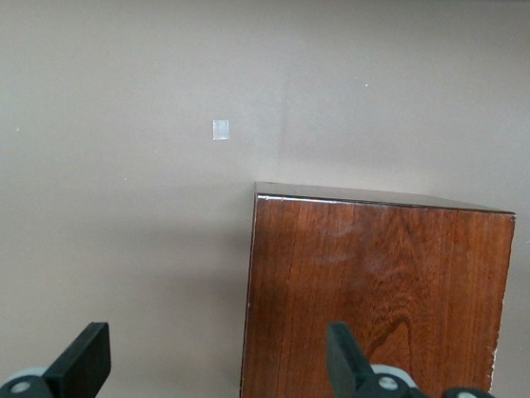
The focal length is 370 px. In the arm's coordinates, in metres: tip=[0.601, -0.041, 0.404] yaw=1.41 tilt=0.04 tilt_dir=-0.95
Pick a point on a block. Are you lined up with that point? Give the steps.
Block: pixel (407, 268)
Going straight down, the gripper lands at: (243, 205)
Gap right in the image: about 0.169 m
Gap up in the image: about -0.035 m
Image right, in the arm's axes = (cos(yaw), sin(yaw)) = (cos(1.41), sin(1.41)) = (0.160, 0.987)
Image up, in the arm's axes = (-sin(yaw), cos(yaw)) = (-0.987, 0.160)
Move = gap right * image right + gap up * image up = 0.169 * (0.160, 0.987) + (-0.035) * (-0.987, 0.160) = (0.062, 0.161) m
Goal = tip + move = (0.601, -0.041) + (0.062, 0.161) = (0.663, 0.120) m
Length of the move = sqrt(0.062^2 + 0.161^2) = 0.173 m
Lined up (within 0.02 m)? 0.173 >= 0.02, so no
